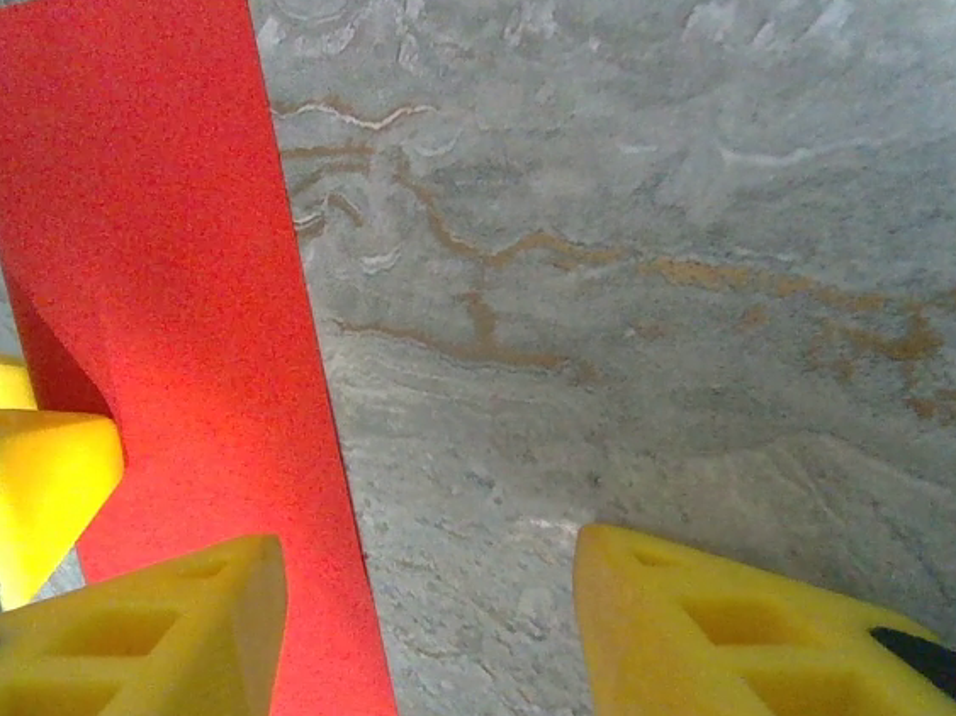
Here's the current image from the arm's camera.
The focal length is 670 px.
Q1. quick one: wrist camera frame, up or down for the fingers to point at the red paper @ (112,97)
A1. Up, as the camera sees it.

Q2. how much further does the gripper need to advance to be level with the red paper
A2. Roughly 0.082m ahead of the tips.

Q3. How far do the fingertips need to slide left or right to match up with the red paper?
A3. 0.069m left, roughly.

